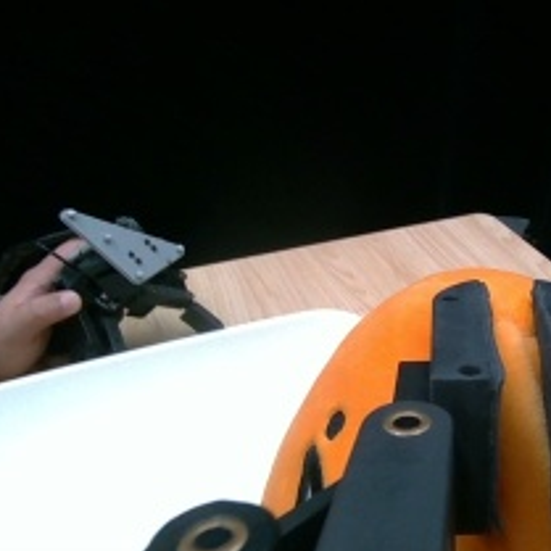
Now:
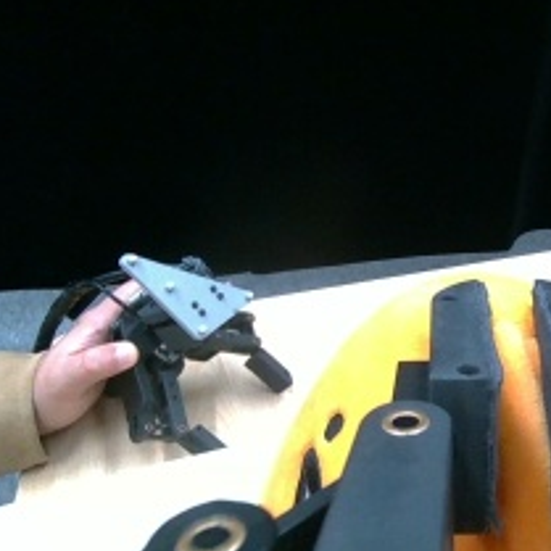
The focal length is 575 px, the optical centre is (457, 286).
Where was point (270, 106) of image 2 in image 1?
[190, 104]
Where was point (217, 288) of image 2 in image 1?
[150, 241]
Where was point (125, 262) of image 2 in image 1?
[64, 216]
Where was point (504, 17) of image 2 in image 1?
[414, 13]
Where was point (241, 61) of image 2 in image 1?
[158, 60]
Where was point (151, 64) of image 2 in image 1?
[65, 64]
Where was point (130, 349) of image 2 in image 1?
[74, 296]
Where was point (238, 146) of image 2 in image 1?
[160, 144]
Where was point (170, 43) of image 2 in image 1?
[83, 43]
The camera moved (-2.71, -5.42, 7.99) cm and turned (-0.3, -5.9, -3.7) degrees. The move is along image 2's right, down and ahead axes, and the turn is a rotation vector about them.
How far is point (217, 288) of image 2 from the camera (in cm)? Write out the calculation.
Same point in image 1: (150, 241)
Lens distortion: small
Corrected for the turn = (150, 241) rotated by (0.3, 5.9, 3.7) degrees = (226, 223)
Disparity in y = 223 − 288 = -65 px
Pixels from centre = 223 − 286 = -63 px
Depth = (focal length × move down − pixels from centre × move ahead) / disparity = (575 × (-5.42) − (-63) × 7.99) / (-65) = (-3116.5 − (-503.37)) / (-65) = -2613.13 / (-65) = 40.2 cm
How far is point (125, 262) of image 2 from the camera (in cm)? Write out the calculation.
Same point in image 1: (64, 216)
Lens distortion: small
Corrected for the turn = (64, 216) rotated by (0.3, 5.9, 3.7) degrees = (150, 195)
Disparity in y = 195 − 262 = -67 px
Pixels from centre = 195 − 286 = -91 px
Depth = (focal length × move down − pixels from centre × move ahead) / disparity = (575 × (-5.42) − (-91) × 7.99) / (-67) = (-3116.5 − (-727.09)) / (-67) = -2389.41 / (-67) = 35.7 cm
